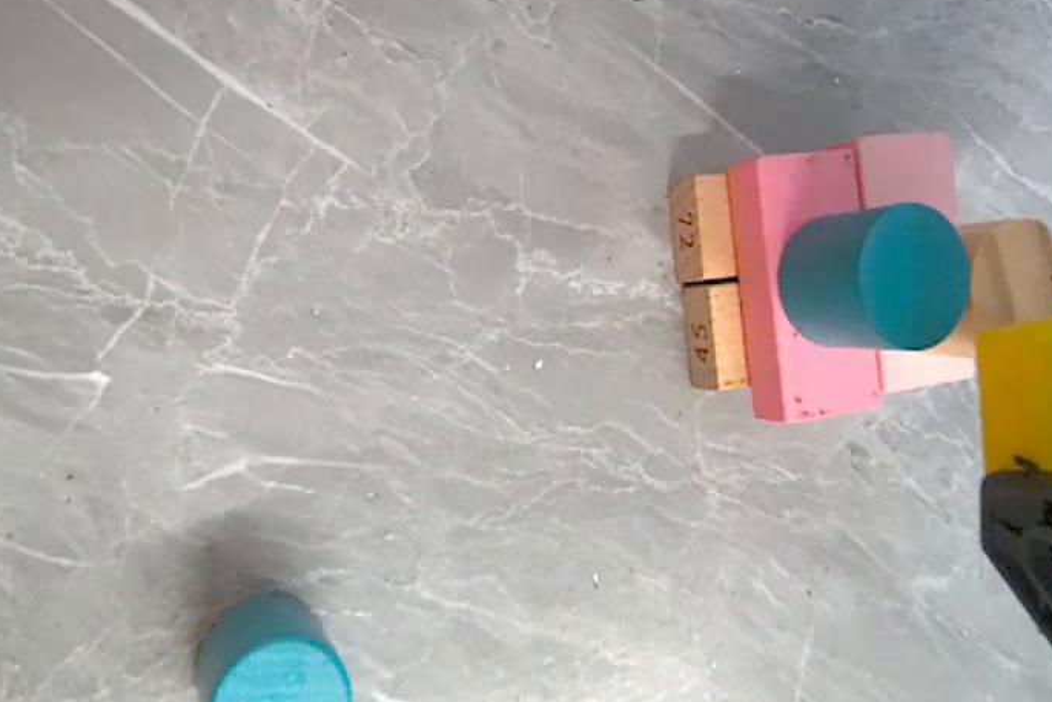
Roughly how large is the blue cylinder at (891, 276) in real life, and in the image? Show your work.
Physical span: about 4.2 cm
Edges: (777, 276), (971, 276)
Span in the image = 971 - 777 = 194 px
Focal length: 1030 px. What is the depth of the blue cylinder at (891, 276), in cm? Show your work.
Depth = focal length * physical span / span in the image = 1030 * 4.2 / 194 = 22.3 cm
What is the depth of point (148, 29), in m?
0.228
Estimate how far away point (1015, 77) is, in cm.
31.3
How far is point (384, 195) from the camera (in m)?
0.244
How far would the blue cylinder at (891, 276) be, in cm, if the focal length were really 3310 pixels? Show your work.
Depth = focal length * physical span / span in the image = 3310 * 4.2 / 194 = 71.7 cm
